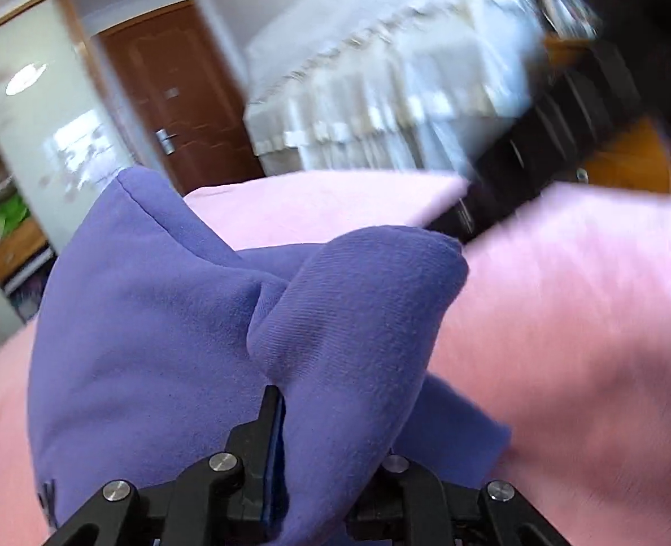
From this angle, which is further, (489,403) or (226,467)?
(489,403)

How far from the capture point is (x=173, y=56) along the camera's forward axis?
2.220 metres

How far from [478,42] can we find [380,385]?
1.064 meters

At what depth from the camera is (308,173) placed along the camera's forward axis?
0.696 metres

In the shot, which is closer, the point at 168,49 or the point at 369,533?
the point at 369,533

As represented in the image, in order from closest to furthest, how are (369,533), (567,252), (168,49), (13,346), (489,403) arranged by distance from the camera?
(369,533), (489,403), (567,252), (13,346), (168,49)

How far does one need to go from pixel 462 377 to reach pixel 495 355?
2.4cm

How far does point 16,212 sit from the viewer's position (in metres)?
1.448

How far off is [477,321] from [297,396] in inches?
6.19

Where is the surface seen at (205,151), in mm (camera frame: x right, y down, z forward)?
(-1039, -1027, 2607)

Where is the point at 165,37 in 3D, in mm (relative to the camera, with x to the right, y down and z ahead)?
(-1313, -1998, 2131)

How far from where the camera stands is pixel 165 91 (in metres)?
2.279

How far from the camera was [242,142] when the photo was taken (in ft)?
9.079

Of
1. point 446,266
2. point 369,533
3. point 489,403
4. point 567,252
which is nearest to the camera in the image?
point 369,533

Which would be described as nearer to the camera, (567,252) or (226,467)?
(226,467)

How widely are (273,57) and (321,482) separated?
2.002 metres

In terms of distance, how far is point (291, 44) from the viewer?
1473 millimetres

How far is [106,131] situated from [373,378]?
2314 millimetres

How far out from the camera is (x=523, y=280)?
8.68 inches

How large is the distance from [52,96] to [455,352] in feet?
7.986

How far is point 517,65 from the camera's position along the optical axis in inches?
30.80

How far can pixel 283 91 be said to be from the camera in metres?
1.555

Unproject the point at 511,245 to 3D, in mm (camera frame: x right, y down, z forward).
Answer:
(142, -25, 256)
